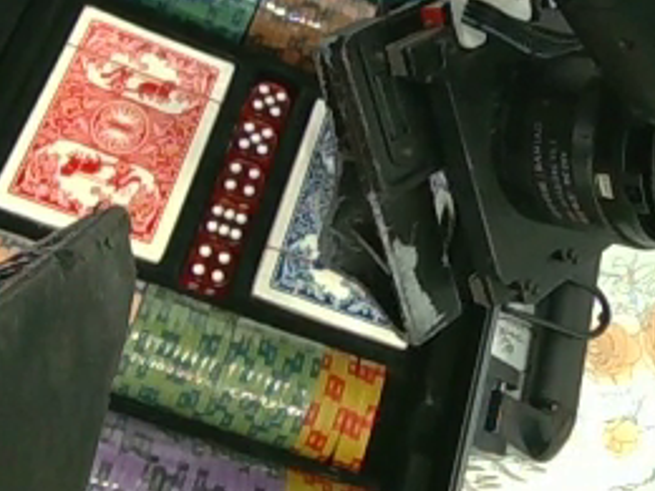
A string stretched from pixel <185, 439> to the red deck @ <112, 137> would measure 0.117 m.
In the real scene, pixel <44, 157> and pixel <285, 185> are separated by 0.093 m, point to point.
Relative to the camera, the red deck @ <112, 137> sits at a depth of 0.386 m.
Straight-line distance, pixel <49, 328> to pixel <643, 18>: 0.125 m.
